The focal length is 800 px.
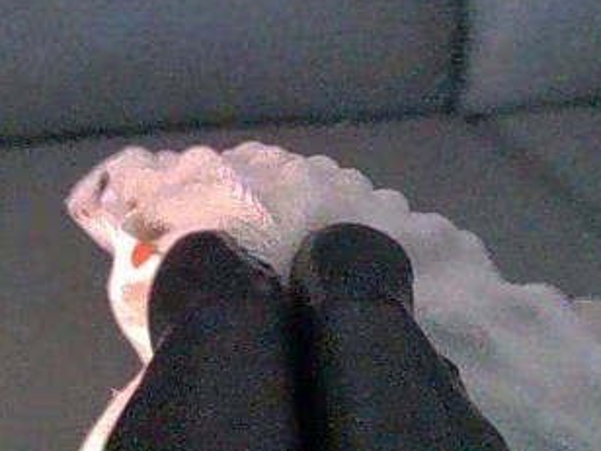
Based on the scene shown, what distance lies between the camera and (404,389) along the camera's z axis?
2.64 inches

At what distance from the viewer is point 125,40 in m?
0.589

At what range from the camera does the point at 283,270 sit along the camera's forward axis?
104 millimetres

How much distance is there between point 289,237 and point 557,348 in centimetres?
4.2

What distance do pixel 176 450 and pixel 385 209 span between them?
0.230 feet

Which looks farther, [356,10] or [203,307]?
[356,10]

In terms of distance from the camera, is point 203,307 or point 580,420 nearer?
point 203,307

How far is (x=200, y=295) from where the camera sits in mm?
80

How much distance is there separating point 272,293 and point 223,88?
54.8 cm

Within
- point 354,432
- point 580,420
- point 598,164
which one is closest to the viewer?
point 354,432

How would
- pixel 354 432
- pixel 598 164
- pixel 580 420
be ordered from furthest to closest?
1. pixel 598 164
2. pixel 580 420
3. pixel 354 432

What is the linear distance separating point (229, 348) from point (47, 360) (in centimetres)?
36.9

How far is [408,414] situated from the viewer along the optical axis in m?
0.065

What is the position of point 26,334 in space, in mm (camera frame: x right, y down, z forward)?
(-150, 60, 423)

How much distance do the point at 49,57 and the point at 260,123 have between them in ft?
0.560

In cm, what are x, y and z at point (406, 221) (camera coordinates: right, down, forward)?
(1.6, -0.1, 12.5)

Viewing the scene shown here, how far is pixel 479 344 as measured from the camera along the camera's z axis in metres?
0.108

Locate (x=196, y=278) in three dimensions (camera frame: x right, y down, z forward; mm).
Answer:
(-11, 6, 84)

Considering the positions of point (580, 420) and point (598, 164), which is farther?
point (598, 164)

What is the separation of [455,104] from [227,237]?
0.625m

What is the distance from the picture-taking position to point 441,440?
2.49 inches

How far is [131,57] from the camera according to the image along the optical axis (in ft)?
1.943

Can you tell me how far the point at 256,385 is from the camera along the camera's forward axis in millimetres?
66
